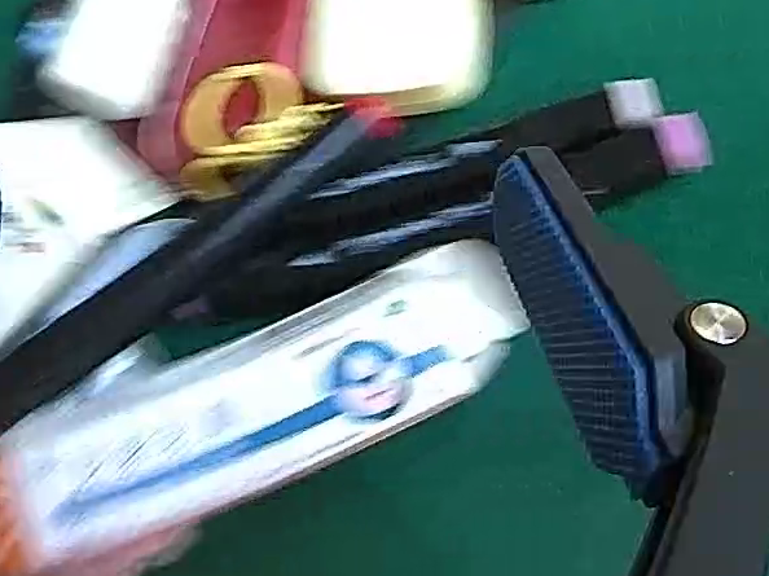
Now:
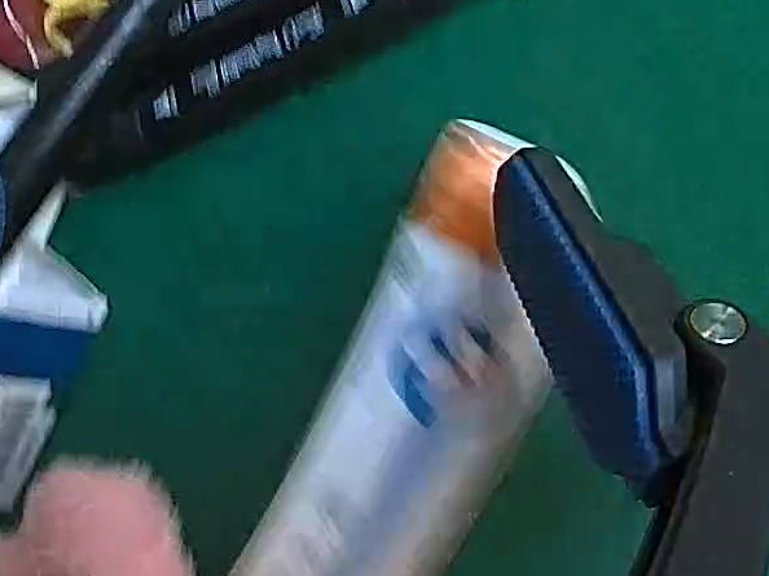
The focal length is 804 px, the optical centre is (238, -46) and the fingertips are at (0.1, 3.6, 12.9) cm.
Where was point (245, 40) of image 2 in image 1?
[397, 219]
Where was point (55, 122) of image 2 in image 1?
[192, 253]
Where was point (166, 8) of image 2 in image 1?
[324, 176]
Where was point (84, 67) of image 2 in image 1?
[234, 213]
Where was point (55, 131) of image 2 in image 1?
[190, 259]
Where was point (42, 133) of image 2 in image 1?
[176, 260]
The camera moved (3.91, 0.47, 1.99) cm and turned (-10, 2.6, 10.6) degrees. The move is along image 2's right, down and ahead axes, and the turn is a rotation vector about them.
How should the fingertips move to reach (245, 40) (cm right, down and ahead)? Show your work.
In image 1: (397, 219)
Lens distortion: too large to triangulate
Depth: about 18.7 cm
Right of the camera = (x - centre x) * depth / focal length = (245 - 238) * 18.7 / 804 = 0.2 cm
Down from the camera = (y - centre y) * depth / focal length = (40 - (-46)) * 18.7 / 804 = 2.0 cm
Offset = (right, down, depth) - fingertips = (0.2, 2.0, 18.7) - (0.1, 3.6, 12.9) = (0.1, -1.6, 5.8) cm
Is that point where the fingertips would close? no
